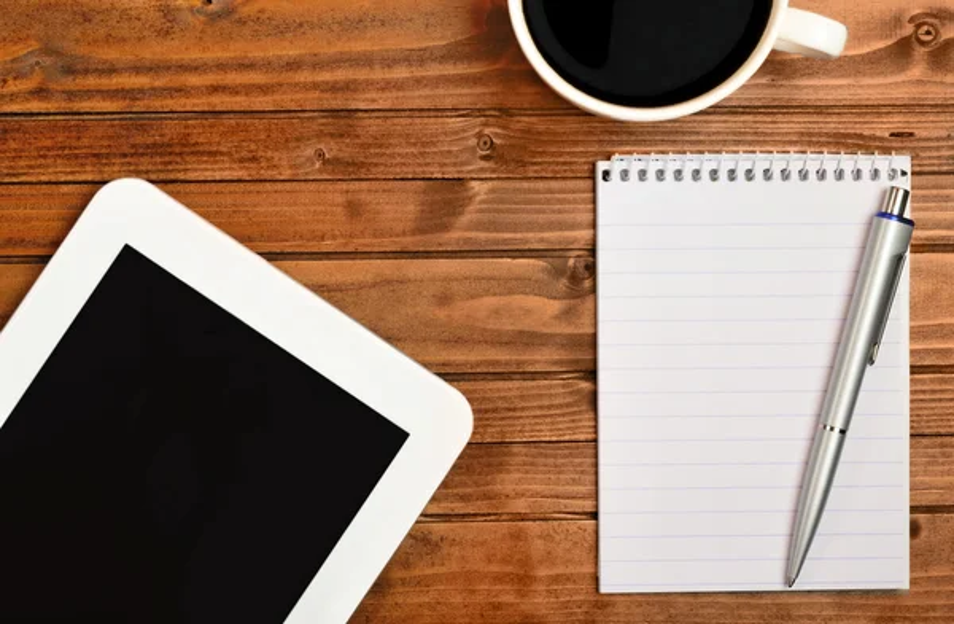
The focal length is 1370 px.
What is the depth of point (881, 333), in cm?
47.5
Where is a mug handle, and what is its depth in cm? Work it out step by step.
Pixel: (811, 35)
Edge pixels: (779, 29), (845, 40)
Apparent size = sqrt((845 - 779)**2 + (40 - 29)**2) = 67 px
True size ~ 2.1 cm
Distance from the camera = focal length * true size / apparent size = 1370 * 2.1 / 67 = 42.9 cm
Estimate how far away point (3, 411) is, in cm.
46.7
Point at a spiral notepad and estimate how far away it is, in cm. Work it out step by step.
Pixel: (740, 374)
Edge pixels: (733, 155), (749, 588)
Apparent size = sqrt((749 - 733)**2 + (588 - 155)**2) = 433 px
True size ~ 15.1 cm
Distance from the camera = focal length * true size / apparent size = 1370 * 15.1 / 433 = 47.8 cm
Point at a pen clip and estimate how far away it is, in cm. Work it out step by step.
Pixel: (888, 309)
Edge pixels: (870, 365), (905, 253)
Apparent size = sqrt((905 - 870)**2 + (365 - 253)**2) = 117 px
True size ~ 4.0 cm
Distance from the camera = focal length * true size / apparent size = 1370 * 4.0 / 117 = 46.8 cm
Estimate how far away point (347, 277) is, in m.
0.48
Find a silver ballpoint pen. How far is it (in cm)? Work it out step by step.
Pixel: (853, 365)
Edge pixels: (789, 585), (903, 190)
Apparent size = sqrt((903 - 789)**2 + (585 - 190)**2) = 411 px
True size ~ 14.2 cm
Distance from the camera = focal length * true size / apparent size = 1370 * 14.2 / 411 = 47.3 cm
